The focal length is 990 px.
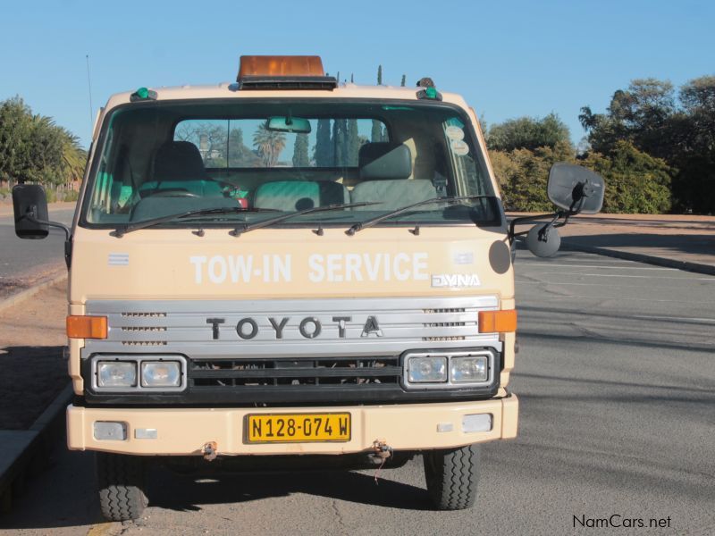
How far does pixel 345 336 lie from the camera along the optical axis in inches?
179

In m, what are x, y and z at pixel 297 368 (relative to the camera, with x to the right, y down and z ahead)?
(-0.28, 0.46, 4.53)

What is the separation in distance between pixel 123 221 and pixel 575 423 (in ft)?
12.2

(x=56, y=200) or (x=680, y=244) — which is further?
(x=56, y=200)

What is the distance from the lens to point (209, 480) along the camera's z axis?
5867 millimetres

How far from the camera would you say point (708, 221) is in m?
41.1

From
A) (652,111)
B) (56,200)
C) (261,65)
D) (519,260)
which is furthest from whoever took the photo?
(56,200)

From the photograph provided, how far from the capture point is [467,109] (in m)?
5.46

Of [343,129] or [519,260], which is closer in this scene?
[343,129]

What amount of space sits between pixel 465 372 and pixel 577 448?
2.12 metres

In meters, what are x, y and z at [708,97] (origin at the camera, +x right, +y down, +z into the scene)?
(22.30, -10.82, 62.94)

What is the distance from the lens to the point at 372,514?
5.15 metres

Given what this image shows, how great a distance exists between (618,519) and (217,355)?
224 cm

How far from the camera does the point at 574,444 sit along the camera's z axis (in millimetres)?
6492

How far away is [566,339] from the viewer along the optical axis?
35.9 feet

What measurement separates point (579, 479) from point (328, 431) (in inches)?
77.0

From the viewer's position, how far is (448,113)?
543cm

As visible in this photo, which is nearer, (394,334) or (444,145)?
(394,334)

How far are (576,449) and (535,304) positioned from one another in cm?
805

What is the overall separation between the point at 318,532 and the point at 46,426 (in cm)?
256

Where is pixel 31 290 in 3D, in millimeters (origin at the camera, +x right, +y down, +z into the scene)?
(-4748, 332, 14430)

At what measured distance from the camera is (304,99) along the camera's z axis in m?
5.32

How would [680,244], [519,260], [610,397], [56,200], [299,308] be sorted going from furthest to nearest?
[56,200], [680,244], [519,260], [610,397], [299,308]
